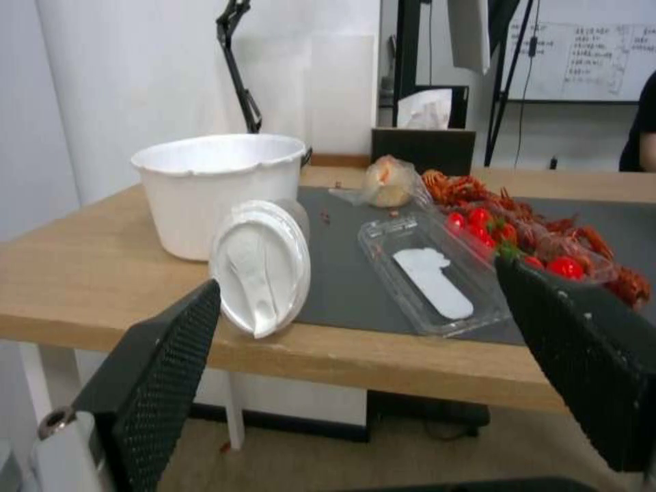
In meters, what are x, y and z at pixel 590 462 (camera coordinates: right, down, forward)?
(0.879, 0.531, 1.099)

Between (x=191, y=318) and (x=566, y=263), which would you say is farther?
(x=566, y=263)

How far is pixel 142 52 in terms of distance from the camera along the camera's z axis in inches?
35.68

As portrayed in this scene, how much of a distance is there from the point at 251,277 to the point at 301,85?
68.0cm

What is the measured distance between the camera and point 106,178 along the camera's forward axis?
3.413 ft

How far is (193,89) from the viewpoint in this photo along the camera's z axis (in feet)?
2.999

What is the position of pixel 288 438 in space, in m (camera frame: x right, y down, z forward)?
(-0.141, 0.502, 1.180)

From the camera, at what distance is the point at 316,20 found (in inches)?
32.06

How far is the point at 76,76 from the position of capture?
95.9cm

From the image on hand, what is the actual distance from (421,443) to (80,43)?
141.8 centimetres

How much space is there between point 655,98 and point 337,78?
65.71 inches

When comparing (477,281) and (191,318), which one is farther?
(477,281)

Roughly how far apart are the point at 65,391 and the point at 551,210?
2.519 feet

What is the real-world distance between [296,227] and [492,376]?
0.583ft

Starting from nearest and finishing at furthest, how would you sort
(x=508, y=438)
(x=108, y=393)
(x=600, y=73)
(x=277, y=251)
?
(x=108, y=393)
(x=277, y=251)
(x=508, y=438)
(x=600, y=73)

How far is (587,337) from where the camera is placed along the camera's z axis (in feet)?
0.251

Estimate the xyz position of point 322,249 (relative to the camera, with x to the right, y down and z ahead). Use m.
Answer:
(-0.006, -0.001, 0.442)

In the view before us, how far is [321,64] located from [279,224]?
2.036ft

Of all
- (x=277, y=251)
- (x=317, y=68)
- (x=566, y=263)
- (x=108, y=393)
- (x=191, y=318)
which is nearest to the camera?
(x=108, y=393)

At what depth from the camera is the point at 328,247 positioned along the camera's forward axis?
446 mm

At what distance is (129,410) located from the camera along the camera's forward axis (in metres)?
0.069

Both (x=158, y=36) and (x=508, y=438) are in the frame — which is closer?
(x=158, y=36)

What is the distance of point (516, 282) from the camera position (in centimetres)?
10.5
